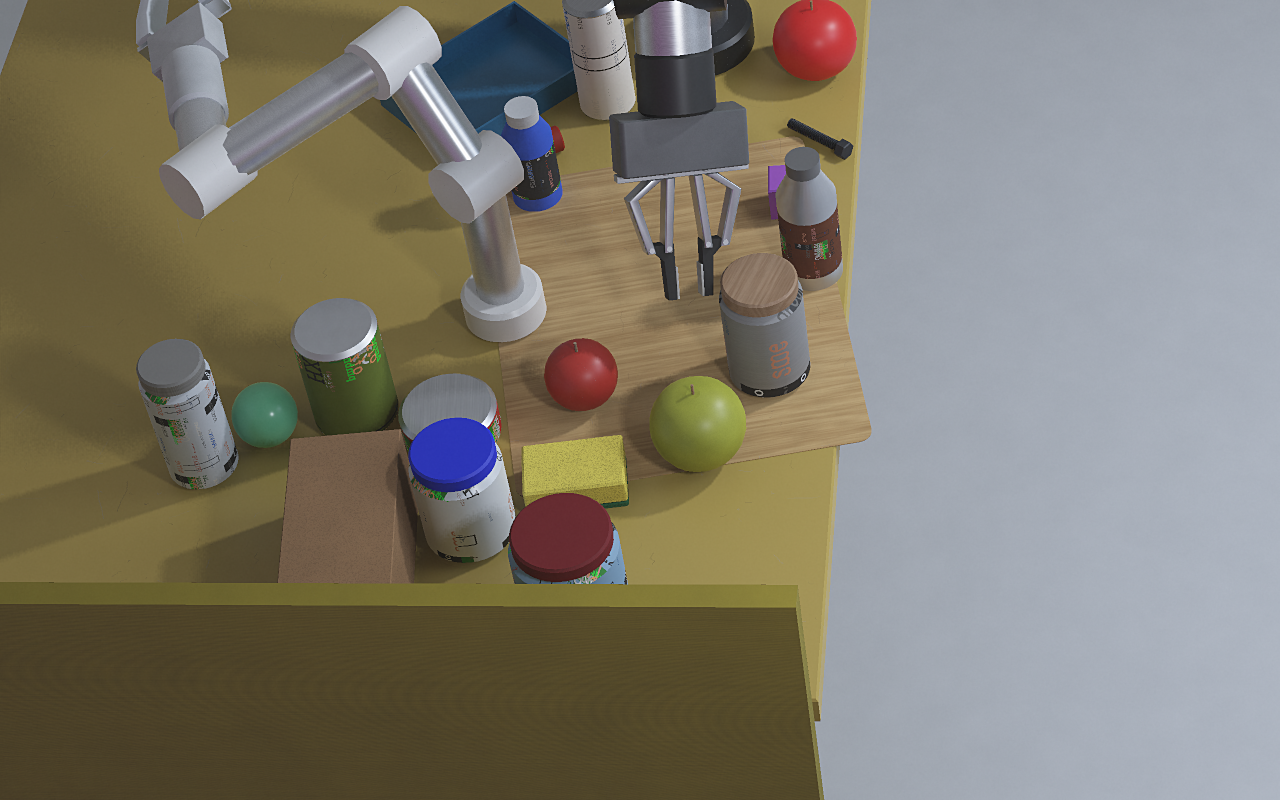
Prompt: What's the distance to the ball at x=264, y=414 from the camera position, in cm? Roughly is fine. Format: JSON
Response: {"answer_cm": 247}

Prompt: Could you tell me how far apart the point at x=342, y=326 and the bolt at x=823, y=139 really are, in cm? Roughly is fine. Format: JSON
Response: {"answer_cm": 51}

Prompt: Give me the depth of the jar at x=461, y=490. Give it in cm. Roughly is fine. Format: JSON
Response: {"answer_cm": 233}

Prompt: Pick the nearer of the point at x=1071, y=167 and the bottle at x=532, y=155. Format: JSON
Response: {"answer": "bottle at x=532, y=155"}

